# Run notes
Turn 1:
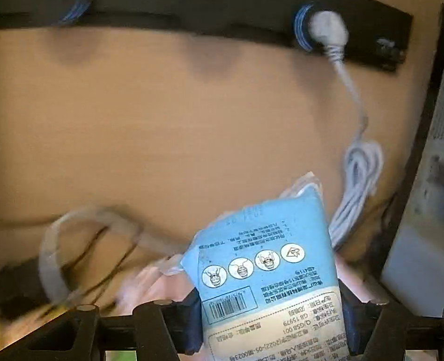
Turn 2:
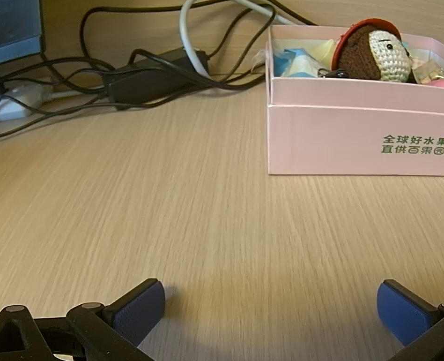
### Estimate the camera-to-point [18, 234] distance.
About 0.208 meters.

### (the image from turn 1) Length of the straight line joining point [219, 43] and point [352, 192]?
About 0.252 meters.

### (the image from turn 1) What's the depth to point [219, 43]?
About 0.358 meters.

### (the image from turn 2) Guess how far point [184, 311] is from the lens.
About 0.151 meters.

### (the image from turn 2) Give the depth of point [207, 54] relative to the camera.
About 0.401 meters.

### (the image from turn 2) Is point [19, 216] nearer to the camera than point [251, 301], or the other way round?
Point [251, 301].

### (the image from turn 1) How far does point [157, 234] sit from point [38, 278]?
About 0.152 meters.

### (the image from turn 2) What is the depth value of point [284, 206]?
About 0.205 meters.

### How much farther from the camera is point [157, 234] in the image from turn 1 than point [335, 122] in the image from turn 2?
0.206 meters.

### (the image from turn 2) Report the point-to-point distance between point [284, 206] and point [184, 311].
About 0.088 meters.

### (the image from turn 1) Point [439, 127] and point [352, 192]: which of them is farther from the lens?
Point [352, 192].

